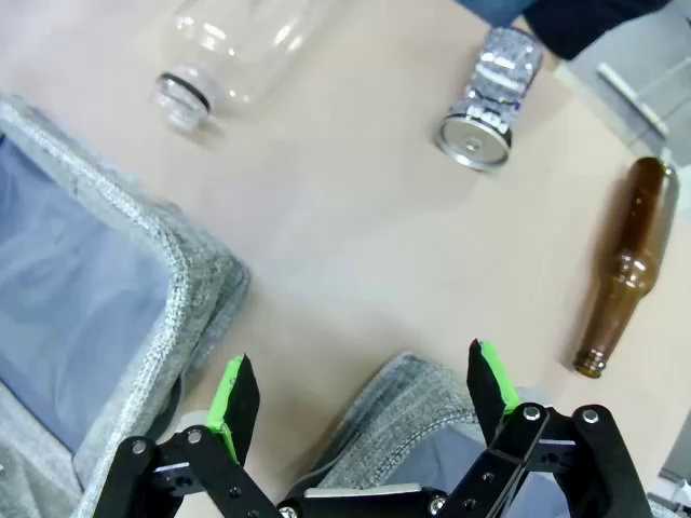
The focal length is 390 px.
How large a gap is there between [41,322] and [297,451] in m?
0.205

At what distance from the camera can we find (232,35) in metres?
0.262

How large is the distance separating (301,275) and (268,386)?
0.075 metres

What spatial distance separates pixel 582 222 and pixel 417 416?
221 mm

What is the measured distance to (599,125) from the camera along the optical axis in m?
0.296

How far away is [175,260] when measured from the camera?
13.7 cm

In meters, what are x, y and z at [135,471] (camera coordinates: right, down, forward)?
(-0.054, 0.053, 0.082)

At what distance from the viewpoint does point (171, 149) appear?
249 millimetres

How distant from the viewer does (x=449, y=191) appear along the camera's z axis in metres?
0.270

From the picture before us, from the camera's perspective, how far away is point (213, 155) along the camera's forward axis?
0.252m

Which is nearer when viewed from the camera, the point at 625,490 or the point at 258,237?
the point at 625,490

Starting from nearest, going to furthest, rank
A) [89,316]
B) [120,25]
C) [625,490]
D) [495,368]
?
[625,490] < [495,368] < [89,316] < [120,25]

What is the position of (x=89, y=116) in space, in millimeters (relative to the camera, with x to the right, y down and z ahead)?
(-198, -116, 243)

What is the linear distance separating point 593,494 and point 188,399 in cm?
23.3

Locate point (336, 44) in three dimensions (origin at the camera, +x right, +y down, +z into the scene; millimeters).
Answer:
(-8, -170, 271)

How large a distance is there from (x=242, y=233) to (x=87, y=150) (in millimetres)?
141

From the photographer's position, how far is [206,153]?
252mm

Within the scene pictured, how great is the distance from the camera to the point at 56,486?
0.643 feet

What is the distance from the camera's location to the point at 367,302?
0.256 m

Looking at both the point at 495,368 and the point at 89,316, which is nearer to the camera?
the point at 495,368

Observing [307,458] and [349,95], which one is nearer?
[307,458]

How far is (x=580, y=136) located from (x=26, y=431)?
51.2 centimetres

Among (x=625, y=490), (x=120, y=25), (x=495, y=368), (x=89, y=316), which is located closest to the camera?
(x=625, y=490)
